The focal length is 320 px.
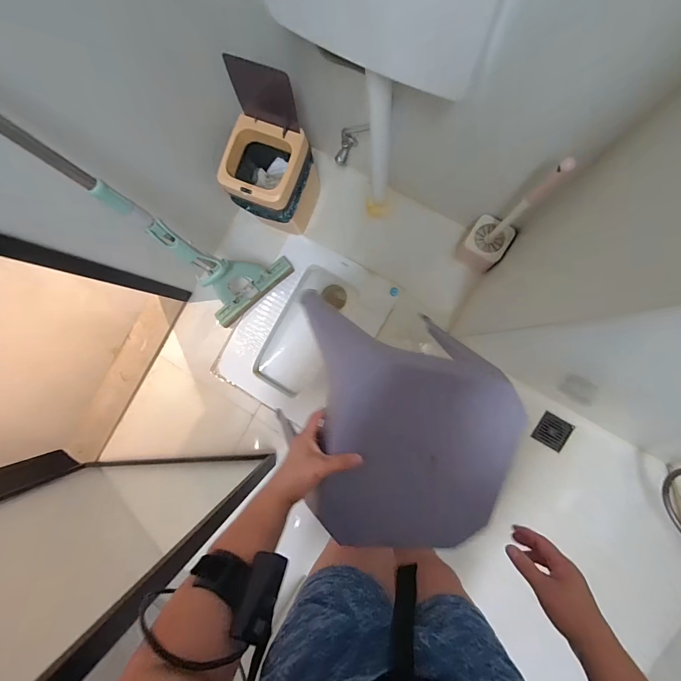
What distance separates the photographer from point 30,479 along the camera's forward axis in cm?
113.7

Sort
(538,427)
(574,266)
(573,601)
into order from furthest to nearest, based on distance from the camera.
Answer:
(538,427) → (574,266) → (573,601)

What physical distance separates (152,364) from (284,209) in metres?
0.769

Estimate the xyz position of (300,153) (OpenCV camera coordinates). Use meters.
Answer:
(-0.109, -0.502, 0.869)

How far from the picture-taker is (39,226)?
72.2 centimetres

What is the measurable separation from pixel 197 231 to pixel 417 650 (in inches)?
46.56

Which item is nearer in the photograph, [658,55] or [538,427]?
[658,55]

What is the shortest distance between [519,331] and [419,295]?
36.4cm

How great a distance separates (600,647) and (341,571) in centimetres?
35.2

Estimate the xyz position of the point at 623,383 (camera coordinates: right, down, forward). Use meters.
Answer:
(0.802, 0.122, 0.918)

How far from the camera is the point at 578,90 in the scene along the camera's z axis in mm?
579

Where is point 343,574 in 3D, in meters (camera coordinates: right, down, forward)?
(0.005, 0.393, 0.543)

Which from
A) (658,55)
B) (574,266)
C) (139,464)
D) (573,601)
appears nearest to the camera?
(573,601)

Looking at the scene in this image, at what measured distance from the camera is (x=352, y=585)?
528mm

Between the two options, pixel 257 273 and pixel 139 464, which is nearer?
pixel 257 273

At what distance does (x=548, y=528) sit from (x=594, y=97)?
3.830 ft

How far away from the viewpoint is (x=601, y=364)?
3.141 ft

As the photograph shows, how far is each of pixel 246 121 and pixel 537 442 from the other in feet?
4.282

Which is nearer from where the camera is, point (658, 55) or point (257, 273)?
point (658, 55)

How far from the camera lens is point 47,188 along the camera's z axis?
28.43 inches

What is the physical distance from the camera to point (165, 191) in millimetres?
980

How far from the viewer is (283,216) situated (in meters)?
0.927

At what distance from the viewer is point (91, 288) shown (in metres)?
1.463
